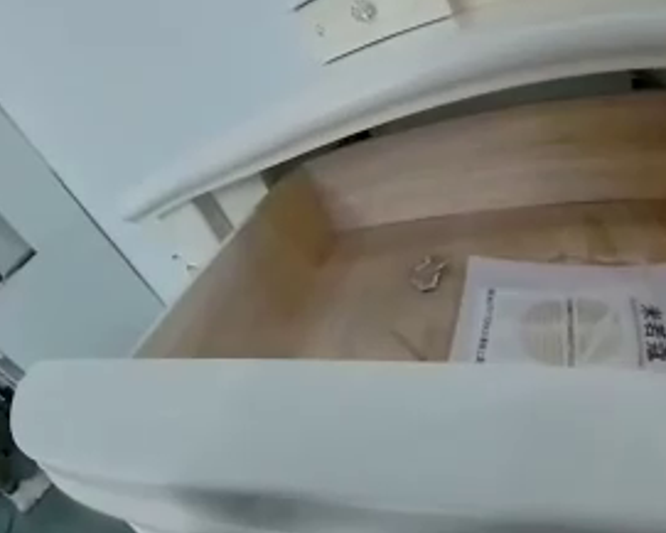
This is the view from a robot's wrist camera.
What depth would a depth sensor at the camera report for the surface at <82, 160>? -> Around 42.6 inches.
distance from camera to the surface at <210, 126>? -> Around 33.4 inches.
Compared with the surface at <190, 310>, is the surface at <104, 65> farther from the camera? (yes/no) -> Yes.
